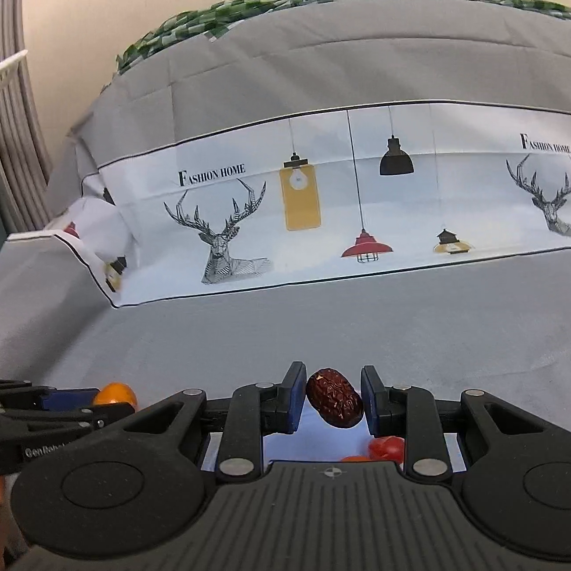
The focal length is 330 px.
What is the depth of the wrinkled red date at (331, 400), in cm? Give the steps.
Actual size ≈ 1.8 cm
Endpoints: (318, 412), (351, 385)
Apparent size = √((351 - 318)² + (412 - 385)²) = 43 px
Distance from the camera = focal length · actual size / apparent size = 330 · 1.8 / 43 = 13.8 cm
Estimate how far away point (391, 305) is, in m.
0.421
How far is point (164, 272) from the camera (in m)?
0.557
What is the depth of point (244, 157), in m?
0.528
